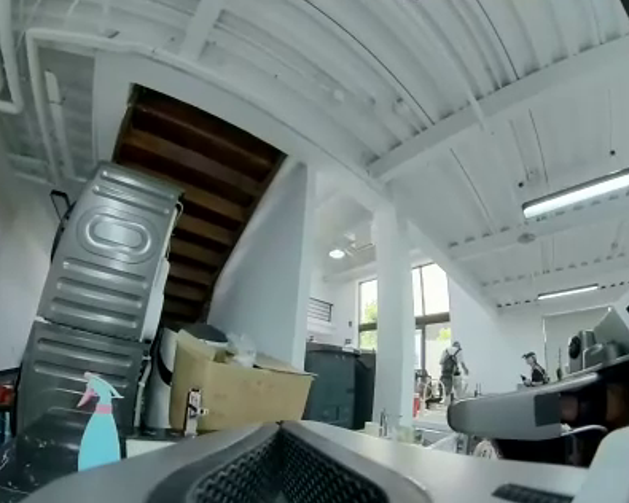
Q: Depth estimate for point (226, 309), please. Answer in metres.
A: 2.265 metres
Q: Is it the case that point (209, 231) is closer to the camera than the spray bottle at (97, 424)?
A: No
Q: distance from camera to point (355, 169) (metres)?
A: 2.029 metres
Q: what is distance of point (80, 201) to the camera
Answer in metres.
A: 0.812 metres
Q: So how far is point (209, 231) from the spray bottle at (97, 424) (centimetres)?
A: 202.9 centimetres
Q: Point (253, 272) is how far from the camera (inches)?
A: 80.6 inches
